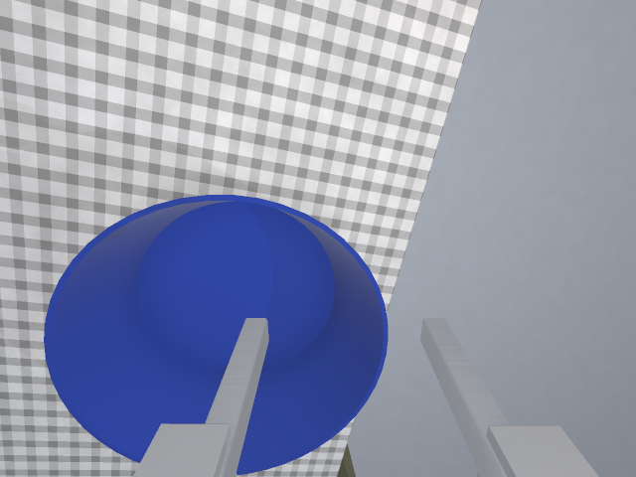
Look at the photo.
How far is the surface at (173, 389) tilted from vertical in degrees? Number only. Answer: 13
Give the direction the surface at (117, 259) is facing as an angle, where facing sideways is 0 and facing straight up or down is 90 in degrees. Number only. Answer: 12
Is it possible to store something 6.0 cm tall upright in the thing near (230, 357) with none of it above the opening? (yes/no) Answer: Yes
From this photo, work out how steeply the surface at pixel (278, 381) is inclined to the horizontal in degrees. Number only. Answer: 78
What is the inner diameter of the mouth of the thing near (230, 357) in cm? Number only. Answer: 24.6
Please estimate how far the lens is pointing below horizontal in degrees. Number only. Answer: 70
